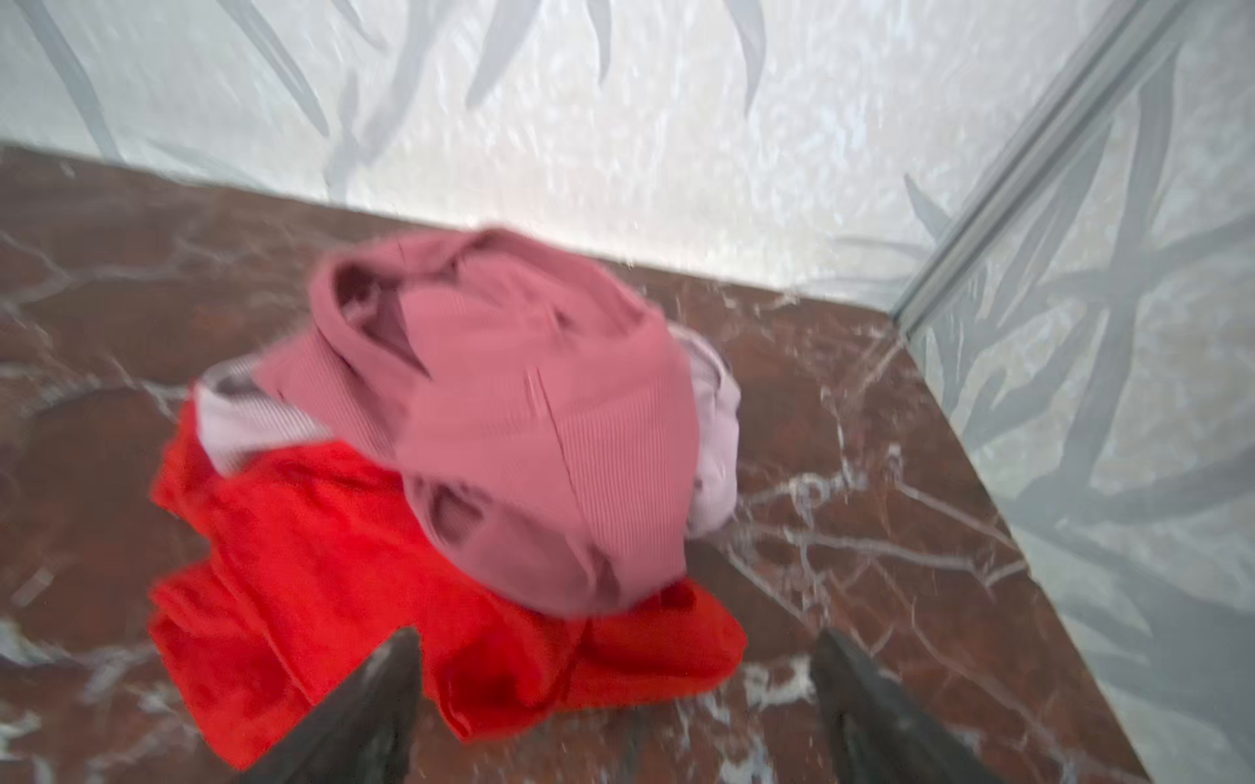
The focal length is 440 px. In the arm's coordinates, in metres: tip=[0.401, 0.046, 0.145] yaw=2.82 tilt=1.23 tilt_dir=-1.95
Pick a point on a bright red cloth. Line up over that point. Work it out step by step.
Bright red cloth: at (325, 583)
Spot straight below the gripper: (561, 748)
Offset right in the picture ≈ -0.101 m
Offset up in the picture ≈ 0.044 m
Picture right, in the arm's axes = (cos(yaw), sin(yaw)) = (cos(2.82), sin(2.82)) = (-0.949, 0.316)
Picture up, in the arm's axes = (-sin(yaw), cos(yaw)) = (-0.316, -0.949)
Move = offset right × picture right + offset up × picture up = -0.101 × (-0.949, 0.316) + 0.044 × (-0.316, -0.949) = (0.082, -0.074) m
New position = tip + move = (0.401, 0.046) + (0.082, -0.074) = (0.483, -0.028) m
Distance to move = √(0.082² + (-0.074)²) = 0.110 m
Lined up to begin with (within 0.02 m)? 0.110 ≥ 0.02, so no
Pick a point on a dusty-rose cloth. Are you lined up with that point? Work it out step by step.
Dusty-rose cloth: at (529, 421)
Spot straight below the gripper: (561, 748)
Offset right in the picture ≈ -0.025 m
Offset up in the picture ≈ 0.077 m
Picture right, in the arm's axes = (cos(yaw), sin(yaw)) = (cos(2.82), sin(2.82)) = (-0.949, 0.316)
Picture up, in the arm's axes = (-sin(yaw), cos(yaw)) = (-0.316, -0.949)
Move = offset right × picture right + offset up × picture up = -0.025 × (-0.949, 0.316) + 0.077 × (-0.316, -0.949) = (-0.001, -0.081) m
New position = tip + move = (0.401, 0.046) + (-0.001, -0.081) = (0.400, -0.035) m
Distance to move = √((-0.001)² + (-0.081)²) = 0.081 m
Lined up (within 0.02 m)? 0.081 ≥ 0.02, so no
